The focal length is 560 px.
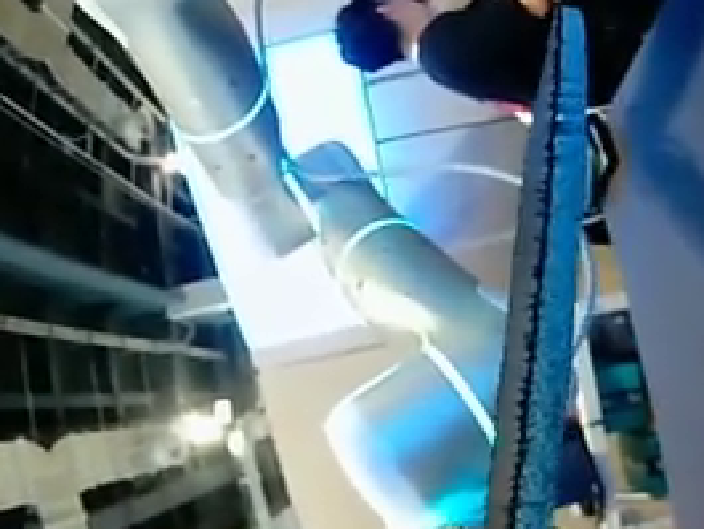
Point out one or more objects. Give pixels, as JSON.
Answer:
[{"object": "insole", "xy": [535, 333]}]

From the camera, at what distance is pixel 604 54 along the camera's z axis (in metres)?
1.121

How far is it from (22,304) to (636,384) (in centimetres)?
499.5

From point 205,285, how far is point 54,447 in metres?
2.718

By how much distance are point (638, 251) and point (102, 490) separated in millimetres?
5363

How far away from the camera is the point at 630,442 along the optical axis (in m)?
1.532

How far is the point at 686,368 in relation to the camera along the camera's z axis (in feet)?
2.191

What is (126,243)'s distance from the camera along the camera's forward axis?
5.767 m

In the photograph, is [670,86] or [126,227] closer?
[670,86]

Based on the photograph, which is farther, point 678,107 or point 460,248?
point 460,248

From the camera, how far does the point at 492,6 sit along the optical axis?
1.135m

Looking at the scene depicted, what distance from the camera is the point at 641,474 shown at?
1525 millimetres

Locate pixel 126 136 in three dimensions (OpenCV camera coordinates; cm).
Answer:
(-263.1, -144.5, 594.7)

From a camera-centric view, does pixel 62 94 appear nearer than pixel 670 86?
No

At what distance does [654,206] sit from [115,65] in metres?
6.226

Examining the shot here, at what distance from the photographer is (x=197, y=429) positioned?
654.9cm

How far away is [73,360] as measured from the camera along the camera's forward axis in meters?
4.907

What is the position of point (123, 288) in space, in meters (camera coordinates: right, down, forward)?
(-2.426, 0.196, 5.569)
